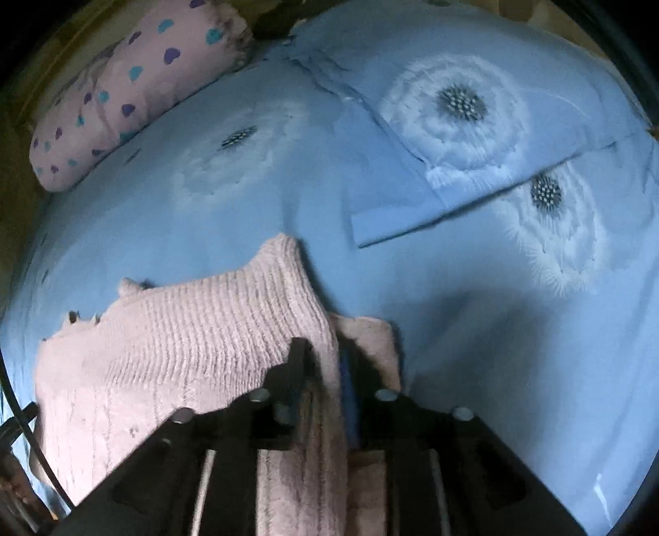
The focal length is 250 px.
depth difference (the spot at pixel (x=275, y=116) farther than the spot at pixel (x=420, y=276)) = 118 mm
spatial distance the spot at pixel (x=288, y=367) to the blue dandelion-print pillow near (x=473, y=115) = 189 mm
d(the spot at pixel (x=361, y=279), the ribbed pink garment near (x=173, y=349)) = 122 mm
